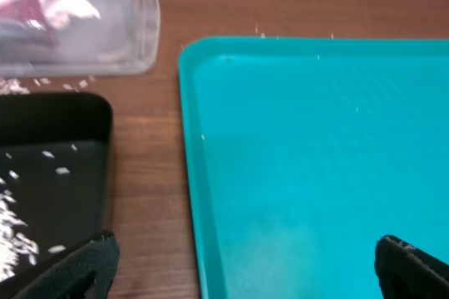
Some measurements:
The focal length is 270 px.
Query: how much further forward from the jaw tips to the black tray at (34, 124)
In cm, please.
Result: 10.3 centimeters
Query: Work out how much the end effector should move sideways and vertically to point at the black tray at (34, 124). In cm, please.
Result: left: 14.8 centimeters, then up: 0.8 centimeters
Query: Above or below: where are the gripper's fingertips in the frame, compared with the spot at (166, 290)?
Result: above
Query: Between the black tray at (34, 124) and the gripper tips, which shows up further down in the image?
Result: the gripper tips
